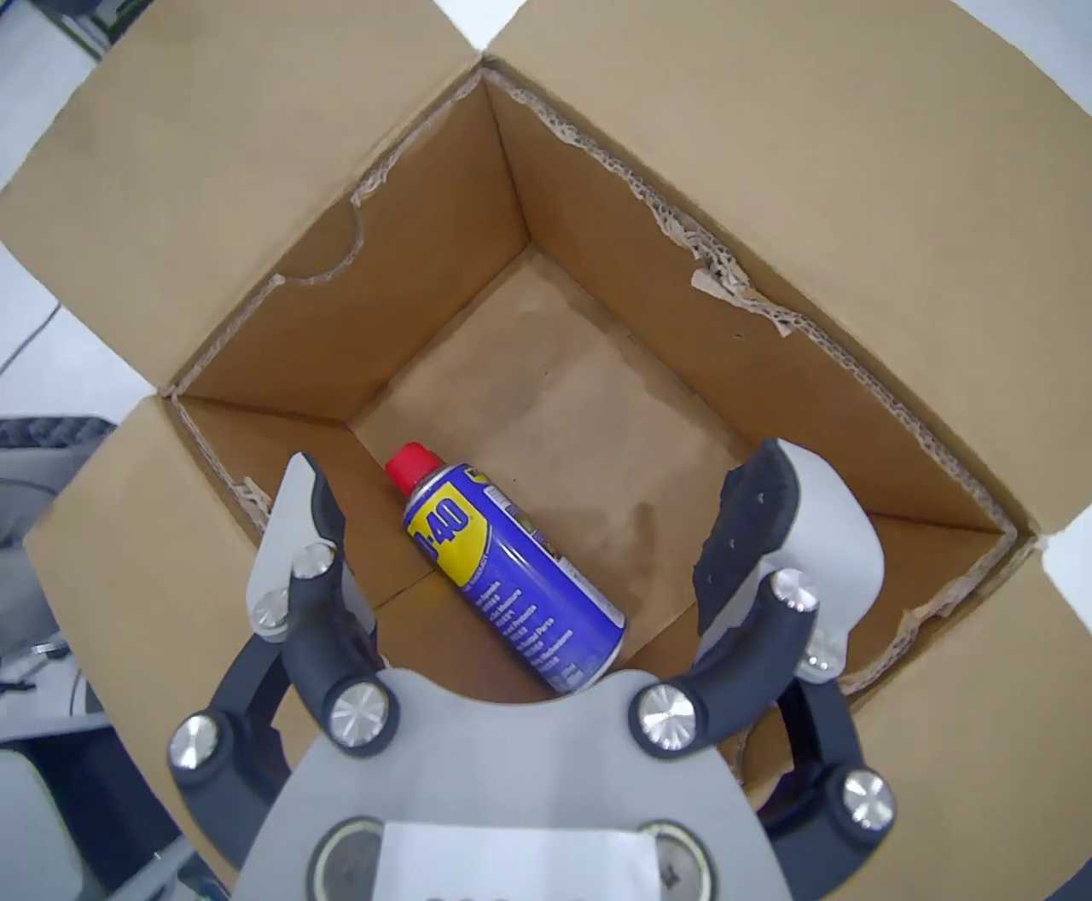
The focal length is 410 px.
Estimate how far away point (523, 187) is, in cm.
25.2
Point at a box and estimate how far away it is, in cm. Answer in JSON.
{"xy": [683, 128], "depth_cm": 15.6}
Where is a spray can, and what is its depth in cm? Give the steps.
Location: (502, 569)
Edges: (465, 598), (535, 528)
Span in pixels = √((535 - 465)² + (598 - 528)²) = 99 px
True span ≈ 6.2 cm
Depth = focal length × true span / span in pixels = 410 × 6.2 / 99 = 25.7 cm
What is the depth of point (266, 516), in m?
0.188
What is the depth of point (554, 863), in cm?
4.2
